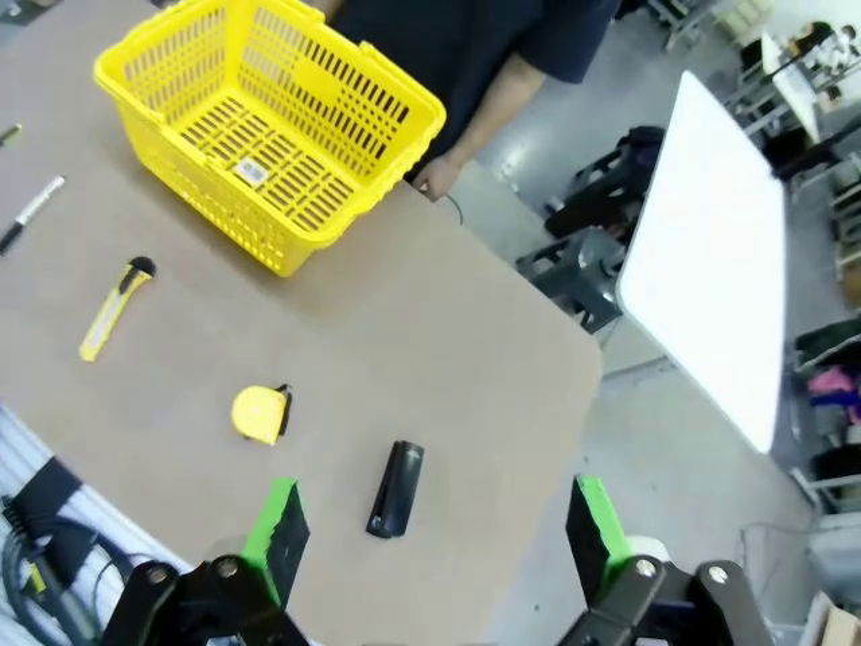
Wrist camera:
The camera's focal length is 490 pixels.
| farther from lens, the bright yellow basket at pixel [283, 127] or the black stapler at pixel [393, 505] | the bright yellow basket |
